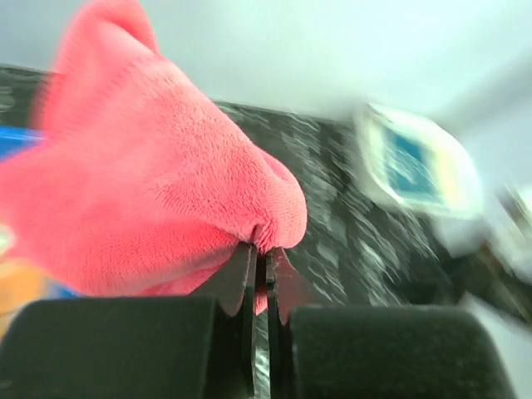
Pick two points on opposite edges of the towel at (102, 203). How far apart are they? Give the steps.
Actual span ≈ 11.2 cm
Opposite edges: (36, 263), (213, 104)
Span in pixels = √((213 − 36)² + (263 − 104)²) = 238 px
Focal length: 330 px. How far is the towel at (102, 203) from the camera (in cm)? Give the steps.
Distance from the camera = focal length × actual span ÷ span in pixels = 330 × 11.2 ÷ 238 = 15.5 cm
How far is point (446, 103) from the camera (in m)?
0.893
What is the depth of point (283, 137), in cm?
73.8
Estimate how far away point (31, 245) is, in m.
0.154
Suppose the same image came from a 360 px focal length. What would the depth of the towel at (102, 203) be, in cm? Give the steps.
Distance from the camera = focal length × actual span ÷ span in pixels = 360 × 11.2 ÷ 238 = 16.9 cm
